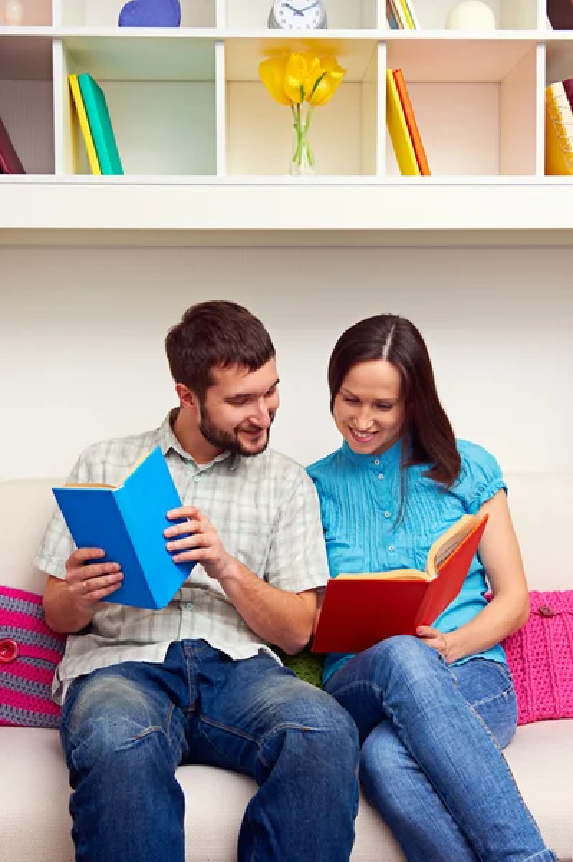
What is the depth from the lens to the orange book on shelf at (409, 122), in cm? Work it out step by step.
Edges: (396, 68), (425, 175)
Physical size across the view ≈ 22.6 cm
Apparent size = sqrt((425 - 396)^2 + (175 - 68)^2) = 111 px
Focal length ≈ 1070 px
Depth = focal length * physical size / apparent size = 1070 * 22.6 / 111 = 217.9 cm
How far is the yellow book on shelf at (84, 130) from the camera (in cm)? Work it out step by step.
Edges: (71, 74), (97, 175)
Physical size across the view ≈ 21.0 cm
Apparent size = sqrt((97 - 71)^2 + (175 - 74)^2) = 104 px
Depth = focal length * physical size / apparent size = 1070 * 21.0 / 104 = 216.1 cm
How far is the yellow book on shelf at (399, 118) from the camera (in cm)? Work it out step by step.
Edges: (387, 69), (416, 176)
Physical size across the view ≈ 22.6 cm
Apparent size = sqrt((416 - 387)^2 + (176 - 69)^2) = 111 px
Depth = focal length * physical size / apparent size = 1070 * 22.6 / 111 = 217.9 cm
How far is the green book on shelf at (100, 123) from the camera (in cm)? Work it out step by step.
Edges: (87, 73), (112, 175)
Physical size across the view ≈ 21.1 cm
Apparent size = sqrt((112 - 87)^2 + (175 - 73)^2) = 105 px
Depth = focal length * physical size / apparent size = 1070 * 21.1 / 105 = 215.0 cm
